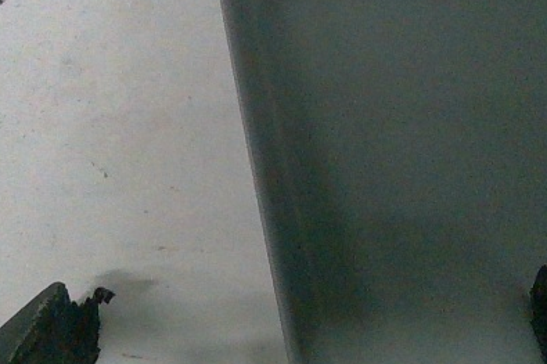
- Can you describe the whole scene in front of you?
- A pale, scuffed surface with small dark specks fills the left side, and a plain dark grey area fills the right, with a straight, slightly slanted edge between them. Dark, rough-looking gripper tips show at the lower left and at the right edge. The view is dim and grainy, and no loose objects stand out.
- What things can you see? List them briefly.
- I can see a pale marked surface, a plain dark grey surface, and parts of my dark gripper fingers.
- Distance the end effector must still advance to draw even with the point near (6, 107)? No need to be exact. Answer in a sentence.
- Only counting the approach direction, the point near (6, 107) is forward of the fingertip plane by 4 cm.
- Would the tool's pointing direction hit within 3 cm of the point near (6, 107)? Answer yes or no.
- No
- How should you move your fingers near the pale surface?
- Slowly and gently, without scraping it.
